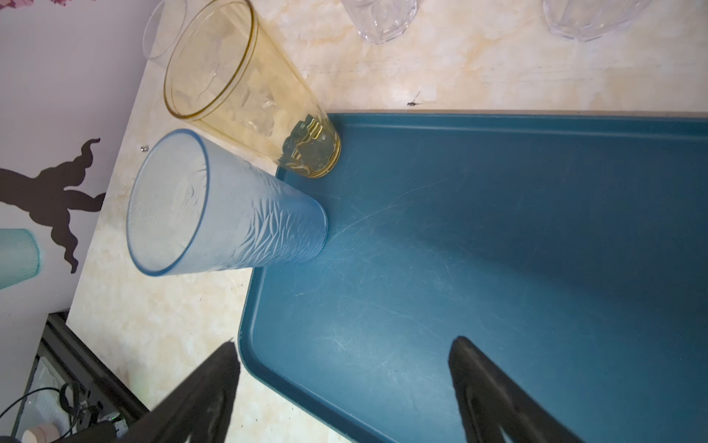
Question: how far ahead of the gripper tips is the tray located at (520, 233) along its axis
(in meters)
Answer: 0.105 m.

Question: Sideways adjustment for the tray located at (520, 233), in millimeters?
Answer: 135 mm to the right.

